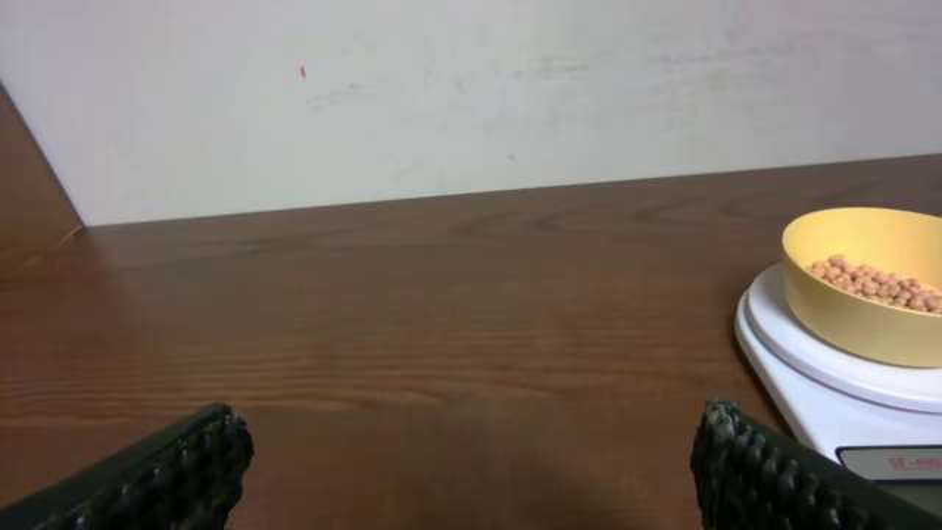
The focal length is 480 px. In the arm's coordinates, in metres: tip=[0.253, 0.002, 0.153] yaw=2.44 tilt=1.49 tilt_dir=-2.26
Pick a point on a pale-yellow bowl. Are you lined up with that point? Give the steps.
Pale-yellow bowl: pixel (888, 240)
Where the gripper would land if lowered vertically: below the image
Gap right in the image ≈ 0.266 m
Gap up in the image ≈ 0.215 m
Image right, in the arm's axes = (cos(yaw), sin(yaw)) = (cos(2.44), sin(2.44)) = (-0.764, 0.645)
Image up, in the arm's axes = (-sin(yaw), cos(yaw)) = (-0.645, -0.764)
Move = gap right × image right + gap up × image up = 0.266 × (-0.764, 0.645) + 0.215 × (-0.645, -0.764) = (-0.342, 0.007) m
New position = tip + move = (0.253, 0.002) + (-0.342, 0.007) = (-0.089, 0.009) m
Length of the move = √((-0.342)² + 0.007²) = 0.342 m
Lined up (within 0.02 m)? 0.342 ≥ 0.02, so no
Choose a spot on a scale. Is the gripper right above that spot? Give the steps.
Scale: pixel (858, 404)
Where the gripper would land if lowered vertically: below the image
Gap right in the image ≈ 0.198 m
Gap up in the image ≈ 0.119 m
Image right, in the arm's axes = (cos(yaw), sin(yaw)) = (cos(2.44), sin(2.44)) = (-0.764, 0.645)
Image up, in the arm's axes = (-sin(yaw), cos(yaw)) = (-0.645, -0.764)
Move = gap right × image right + gap up × image up = 0.198 × (-0.764, 0.645) + 0.119 × (-0.645, -0.764) = (-0.228, 0.037) m
New position = tip + move = (0.253, 0.002) + (-0.228, 0.037) = (0.025, 0.039) m
Length of the move = √((-0.228)² + 0.037²) = 0.231 m
Lined up (within 0.02 m)? 0.231 ≥ 0.02, so no
